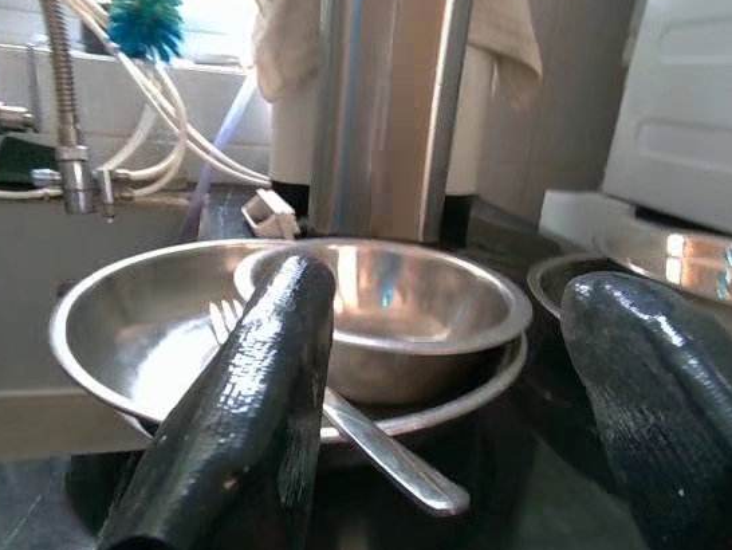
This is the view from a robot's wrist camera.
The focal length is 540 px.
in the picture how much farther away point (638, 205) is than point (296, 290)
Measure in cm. 44.7 cm
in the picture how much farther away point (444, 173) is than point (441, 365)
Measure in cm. 22.9 cm
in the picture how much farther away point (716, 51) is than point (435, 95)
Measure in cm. 6.0 cm
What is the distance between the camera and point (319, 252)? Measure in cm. 27.3 cm
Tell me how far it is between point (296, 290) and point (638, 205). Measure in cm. 53.5 cm
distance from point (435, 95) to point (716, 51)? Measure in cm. 26.6 cm
